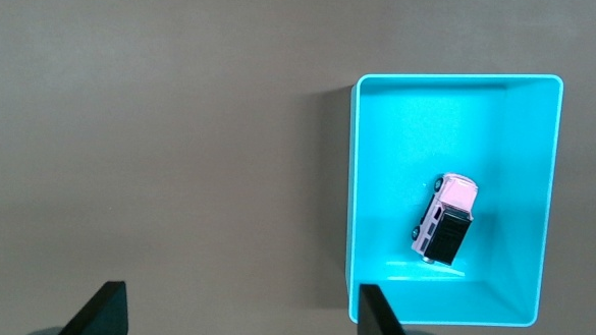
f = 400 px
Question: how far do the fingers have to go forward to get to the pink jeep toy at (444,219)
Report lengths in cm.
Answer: 35.6

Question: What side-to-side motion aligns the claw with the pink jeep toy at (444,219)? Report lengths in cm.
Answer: right 24.6

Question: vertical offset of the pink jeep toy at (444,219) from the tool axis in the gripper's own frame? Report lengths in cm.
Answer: down 7.7

